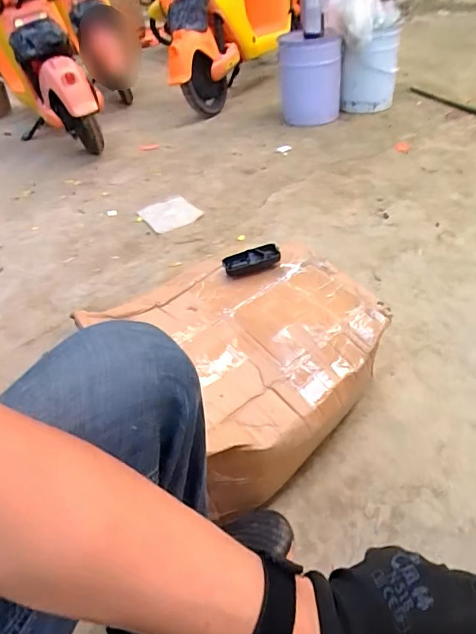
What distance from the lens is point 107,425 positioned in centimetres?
28.6

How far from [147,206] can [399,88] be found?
5.226ft

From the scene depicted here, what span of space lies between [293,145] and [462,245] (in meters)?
0.93

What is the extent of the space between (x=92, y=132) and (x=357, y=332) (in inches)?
68.04

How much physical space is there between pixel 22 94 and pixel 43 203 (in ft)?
3.11

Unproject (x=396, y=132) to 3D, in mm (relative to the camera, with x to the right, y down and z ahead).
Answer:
(668, -781, 1789)

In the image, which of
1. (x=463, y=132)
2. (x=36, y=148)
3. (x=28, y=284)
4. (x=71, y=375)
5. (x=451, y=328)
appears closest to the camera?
(x=71, y=375)

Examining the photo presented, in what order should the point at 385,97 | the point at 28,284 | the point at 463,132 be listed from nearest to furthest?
the point at 28,284
the point at 463,132
the point at 385,97

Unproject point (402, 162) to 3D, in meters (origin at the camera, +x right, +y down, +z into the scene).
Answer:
(0.608, -0.574, 1.572)

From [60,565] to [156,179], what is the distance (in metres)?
1.71

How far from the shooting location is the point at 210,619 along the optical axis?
0.22m

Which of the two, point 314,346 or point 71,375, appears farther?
point 314,346

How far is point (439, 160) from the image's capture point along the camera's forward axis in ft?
5.16

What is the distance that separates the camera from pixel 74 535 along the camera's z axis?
0.660 ft

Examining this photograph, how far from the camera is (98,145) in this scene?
6.543 ft

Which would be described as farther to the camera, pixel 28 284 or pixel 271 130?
pixel 271 130

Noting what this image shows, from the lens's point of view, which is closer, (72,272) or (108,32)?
(72,272)

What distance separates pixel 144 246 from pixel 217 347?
2.611 feet

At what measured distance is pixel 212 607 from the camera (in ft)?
0.73

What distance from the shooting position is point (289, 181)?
1581 millimetres

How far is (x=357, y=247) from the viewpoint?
1.21m

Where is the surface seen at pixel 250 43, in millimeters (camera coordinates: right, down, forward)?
(71, -1542, 2401)

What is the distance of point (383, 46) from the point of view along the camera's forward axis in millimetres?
1836
